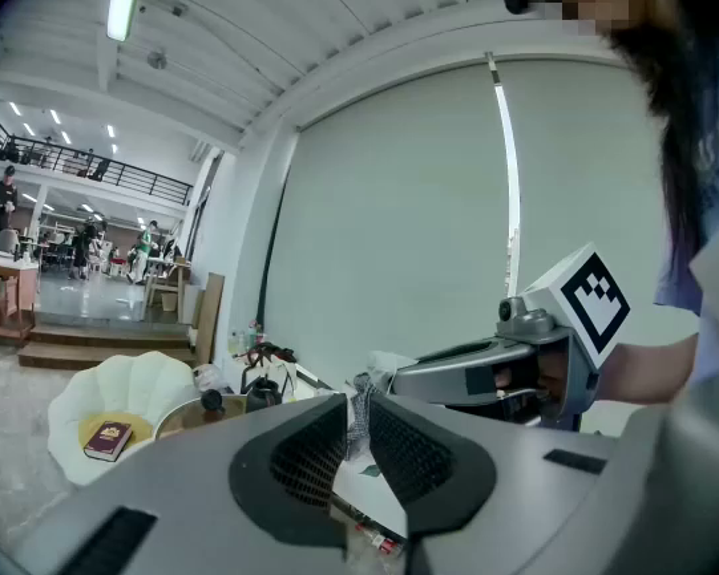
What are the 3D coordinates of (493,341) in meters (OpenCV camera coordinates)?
(0.121, 0.048, 0.158)

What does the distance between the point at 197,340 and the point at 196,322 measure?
254mm

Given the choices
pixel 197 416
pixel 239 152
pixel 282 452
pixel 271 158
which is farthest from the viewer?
pixel 239 152

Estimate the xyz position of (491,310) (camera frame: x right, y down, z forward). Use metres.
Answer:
(0.482, 0.080, 0.659)

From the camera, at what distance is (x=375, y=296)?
97.2 cm

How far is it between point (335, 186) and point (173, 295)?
2.85m

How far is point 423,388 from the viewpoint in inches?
5.52

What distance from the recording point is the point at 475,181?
740 mm

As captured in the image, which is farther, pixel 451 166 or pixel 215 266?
pixel 215 266

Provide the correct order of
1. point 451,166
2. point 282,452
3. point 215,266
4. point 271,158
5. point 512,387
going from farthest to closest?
point 215,266 → point 271,158 → point 451,166 → point 512,387 → point 282,452

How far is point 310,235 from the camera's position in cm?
135.3

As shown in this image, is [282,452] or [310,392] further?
[310,392]

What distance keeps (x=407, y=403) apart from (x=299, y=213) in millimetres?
1604

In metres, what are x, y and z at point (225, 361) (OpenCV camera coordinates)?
(-1.156, 0.637, 1.474)

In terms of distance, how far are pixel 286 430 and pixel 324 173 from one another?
1.59m

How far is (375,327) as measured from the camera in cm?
95.0

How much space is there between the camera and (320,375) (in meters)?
1.14

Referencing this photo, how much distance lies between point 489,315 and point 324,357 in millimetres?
885

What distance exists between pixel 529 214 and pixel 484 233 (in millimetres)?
193

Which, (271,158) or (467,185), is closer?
(467,185)

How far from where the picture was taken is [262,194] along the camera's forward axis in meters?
1.57

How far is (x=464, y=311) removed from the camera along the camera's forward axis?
718mm

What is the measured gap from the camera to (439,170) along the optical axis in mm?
843
